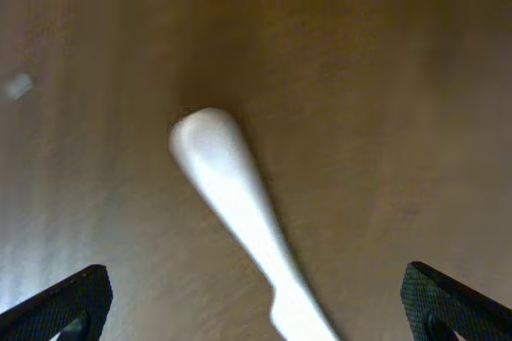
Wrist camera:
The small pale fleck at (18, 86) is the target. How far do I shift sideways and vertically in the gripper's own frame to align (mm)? 82 millimetres left, 52 millimetres up
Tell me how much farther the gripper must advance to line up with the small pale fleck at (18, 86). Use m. approximately 0.037 metres
